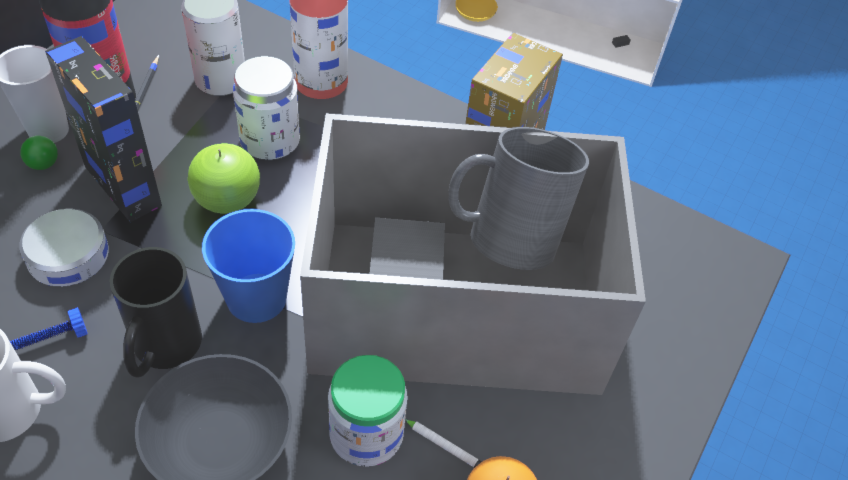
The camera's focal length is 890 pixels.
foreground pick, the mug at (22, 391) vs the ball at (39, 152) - the mug
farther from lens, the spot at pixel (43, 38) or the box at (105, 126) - the spot at pixel (43, 38)
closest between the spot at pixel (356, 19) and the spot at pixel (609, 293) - the spot at pixel (609, 293)
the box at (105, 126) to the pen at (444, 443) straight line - 45.8 centimetres
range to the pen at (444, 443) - 85.3 centimetres
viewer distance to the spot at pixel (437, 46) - 255.2 centimetres
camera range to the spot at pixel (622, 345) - 82.9 centimetres
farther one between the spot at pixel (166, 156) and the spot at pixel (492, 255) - the spot at pixel (166, 156)
